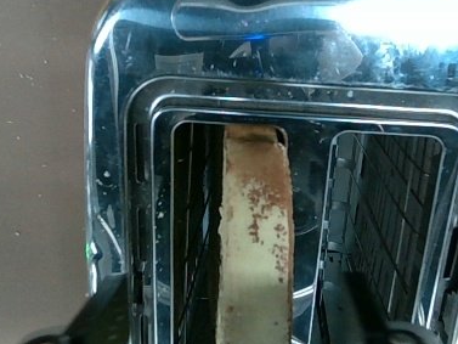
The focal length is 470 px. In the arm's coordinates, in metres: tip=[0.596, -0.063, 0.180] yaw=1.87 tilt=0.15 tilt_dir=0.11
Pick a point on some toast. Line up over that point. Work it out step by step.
Toast: pixel (254, 251)
Spot straight below the gripper: (235, 289)
Offset right in the image ≈ 0.009 m
Offset up in the image ≈ 0.035 m
Image right, in the arm's axes = (cos(yaw), sin(yaw)) = (cos(1.87), sin(1.87)) = (-0.295, 0.956)
Image up, in the arm's axes = (-sin(yaw), cos(yaw)) = (-0.956, -0.295)
Move = offset right × image right + offset up × image up = 0.009 × (-0.295, 0.956) + 0.035 × (-0.956, -0.295) = (-0.036, -0.002) m
New position = tip + move = (0.596, -0.063) + (-0.036, -0.002) = (0.560, -0.065) m
Length of the move = √((-0.036)² + (-0.002)²) = 0.036 m
Lined up before the move (within 0.02 m)? 0.036 ≥ 0.02, so no
